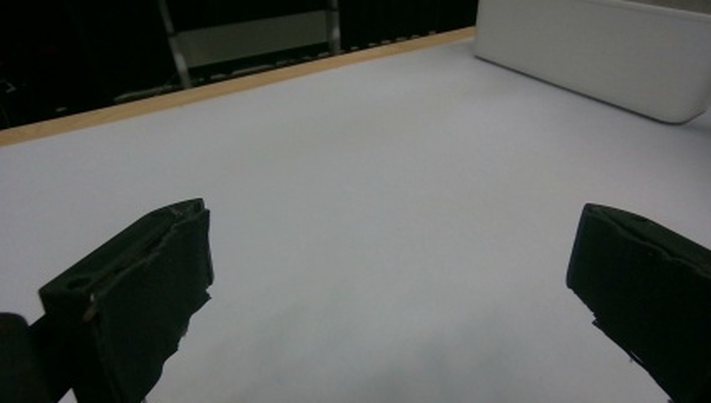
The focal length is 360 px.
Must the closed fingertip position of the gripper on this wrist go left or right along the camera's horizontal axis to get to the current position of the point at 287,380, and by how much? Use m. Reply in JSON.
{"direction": "left", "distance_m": 0.041}

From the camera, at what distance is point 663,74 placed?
12.87 inches

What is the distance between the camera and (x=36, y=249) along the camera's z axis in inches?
8.91

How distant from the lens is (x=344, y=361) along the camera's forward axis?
171 millimetres

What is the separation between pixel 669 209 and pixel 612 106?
0.168m

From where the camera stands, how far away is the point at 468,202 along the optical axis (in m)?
0.260

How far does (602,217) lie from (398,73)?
408mm

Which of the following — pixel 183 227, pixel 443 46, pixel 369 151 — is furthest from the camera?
pixel 443 46

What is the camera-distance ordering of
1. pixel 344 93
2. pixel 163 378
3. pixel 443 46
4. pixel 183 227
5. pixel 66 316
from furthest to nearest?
pixel 443 46 → pixel 344 93 → pixel 163 378 → pixel 183 227 → pixel 66 316

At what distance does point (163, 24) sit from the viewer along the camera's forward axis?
1.422 m

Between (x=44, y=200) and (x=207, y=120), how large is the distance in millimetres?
149

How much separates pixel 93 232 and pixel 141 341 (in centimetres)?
22.1

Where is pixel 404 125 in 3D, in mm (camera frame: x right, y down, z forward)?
(49, -73, 349)

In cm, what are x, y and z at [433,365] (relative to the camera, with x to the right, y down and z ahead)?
(3.7, 7.6, 16.9)

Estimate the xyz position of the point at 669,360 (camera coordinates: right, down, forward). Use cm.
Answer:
(5.8, 2.9, 6.6)

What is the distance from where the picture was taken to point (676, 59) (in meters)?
0.315

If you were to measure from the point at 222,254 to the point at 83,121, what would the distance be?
297 millimetres

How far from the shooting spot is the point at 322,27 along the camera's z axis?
177.1cm

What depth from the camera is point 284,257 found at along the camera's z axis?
0.221 metres

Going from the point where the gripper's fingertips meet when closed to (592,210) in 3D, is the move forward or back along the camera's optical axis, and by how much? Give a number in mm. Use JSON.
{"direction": "back", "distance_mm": 30}

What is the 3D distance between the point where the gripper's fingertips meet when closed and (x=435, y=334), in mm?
96

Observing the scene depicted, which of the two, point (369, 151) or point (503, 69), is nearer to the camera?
point (369, 151)

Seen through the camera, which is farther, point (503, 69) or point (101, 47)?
point (101, 47)

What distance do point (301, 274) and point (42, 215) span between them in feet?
0.630

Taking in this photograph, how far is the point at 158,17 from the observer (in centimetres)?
140.0

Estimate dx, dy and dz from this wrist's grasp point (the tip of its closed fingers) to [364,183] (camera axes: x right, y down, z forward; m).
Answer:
(-0.002, -0.020, 0.165)

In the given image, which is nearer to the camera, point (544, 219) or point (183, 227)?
point (183, 227)
